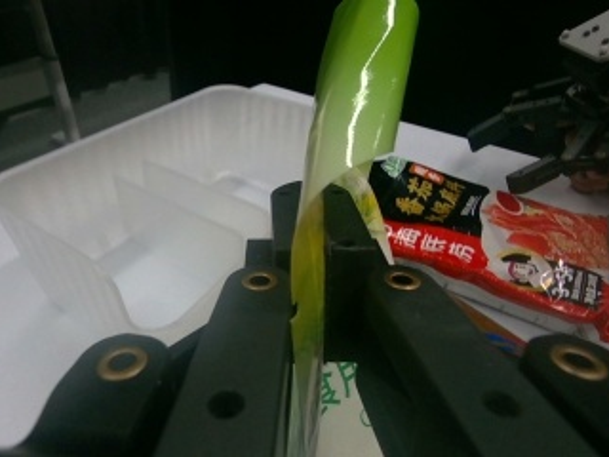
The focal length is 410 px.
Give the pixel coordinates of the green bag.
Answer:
(353, 105)

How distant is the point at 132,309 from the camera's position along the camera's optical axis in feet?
0.93

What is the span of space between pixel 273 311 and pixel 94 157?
0.902 ft

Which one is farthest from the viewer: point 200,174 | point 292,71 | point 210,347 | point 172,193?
point 292,71

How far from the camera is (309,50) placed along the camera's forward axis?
1253 millimetres

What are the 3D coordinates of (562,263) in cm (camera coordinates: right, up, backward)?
(17.8, -2.4, -29.6)

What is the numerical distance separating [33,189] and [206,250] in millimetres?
119

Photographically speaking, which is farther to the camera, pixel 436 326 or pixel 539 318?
pixel 539 318

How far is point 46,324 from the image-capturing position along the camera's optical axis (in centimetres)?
26.6

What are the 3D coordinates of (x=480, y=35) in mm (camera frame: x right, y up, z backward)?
(352, 388, -846)

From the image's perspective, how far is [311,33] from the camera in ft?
3.99

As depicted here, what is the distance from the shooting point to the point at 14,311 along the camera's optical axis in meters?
0.27

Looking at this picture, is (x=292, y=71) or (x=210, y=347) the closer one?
(x=210, y=347)

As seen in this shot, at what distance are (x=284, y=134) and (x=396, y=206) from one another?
0.395 feet

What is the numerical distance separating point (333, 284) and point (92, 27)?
2493 mm

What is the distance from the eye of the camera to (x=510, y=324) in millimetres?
299

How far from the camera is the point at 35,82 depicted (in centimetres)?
156.1

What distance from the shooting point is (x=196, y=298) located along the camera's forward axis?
297 millimetres
